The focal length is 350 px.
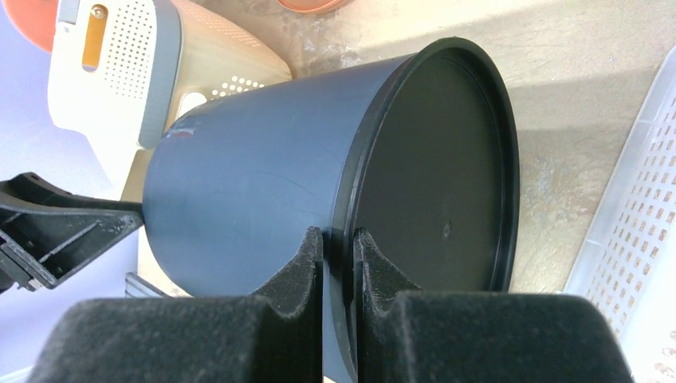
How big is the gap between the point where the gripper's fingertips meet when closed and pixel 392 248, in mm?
42

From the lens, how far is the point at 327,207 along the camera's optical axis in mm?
146

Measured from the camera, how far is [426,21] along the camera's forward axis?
0.36 m

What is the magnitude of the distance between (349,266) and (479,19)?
304 mm

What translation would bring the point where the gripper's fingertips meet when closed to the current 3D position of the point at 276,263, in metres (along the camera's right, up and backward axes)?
(-0.033, -0.018, -0.023)

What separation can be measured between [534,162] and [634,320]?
0.498 ft

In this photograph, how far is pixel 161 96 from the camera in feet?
1.09

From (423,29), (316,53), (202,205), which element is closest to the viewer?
(202,205)

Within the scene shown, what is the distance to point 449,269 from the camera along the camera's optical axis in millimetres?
227

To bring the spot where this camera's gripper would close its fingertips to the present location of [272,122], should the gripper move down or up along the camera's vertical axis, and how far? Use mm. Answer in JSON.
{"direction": "up", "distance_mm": 57}

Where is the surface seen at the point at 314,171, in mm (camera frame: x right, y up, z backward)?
(-13, 11, -155)

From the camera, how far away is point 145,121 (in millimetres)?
340

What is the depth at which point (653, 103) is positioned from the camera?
0.812 ft

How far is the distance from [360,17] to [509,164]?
268mm

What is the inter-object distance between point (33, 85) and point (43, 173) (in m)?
0.18

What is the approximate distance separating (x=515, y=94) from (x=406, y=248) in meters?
0.21

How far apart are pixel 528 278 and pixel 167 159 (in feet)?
1.06

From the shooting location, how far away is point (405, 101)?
0.565 ft

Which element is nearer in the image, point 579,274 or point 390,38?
point 579,274

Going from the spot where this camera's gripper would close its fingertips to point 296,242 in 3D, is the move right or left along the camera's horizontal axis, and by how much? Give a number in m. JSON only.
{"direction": "left", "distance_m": 0.021}

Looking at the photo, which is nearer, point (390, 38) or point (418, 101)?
point (418, 101)

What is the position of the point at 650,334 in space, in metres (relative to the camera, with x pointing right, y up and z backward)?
(0.157, -0.071, -0.173)

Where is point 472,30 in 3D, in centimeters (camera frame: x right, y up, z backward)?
(12.5, 16.1, -33.2)

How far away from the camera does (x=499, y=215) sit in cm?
27.3

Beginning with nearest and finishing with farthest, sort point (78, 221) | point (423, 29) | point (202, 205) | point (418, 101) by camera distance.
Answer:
point (418, 101) → point (202, 205) → point (78, 221) → point (423, 29)

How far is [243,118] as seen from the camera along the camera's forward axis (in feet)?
0.71

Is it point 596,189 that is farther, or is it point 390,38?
point 390,38
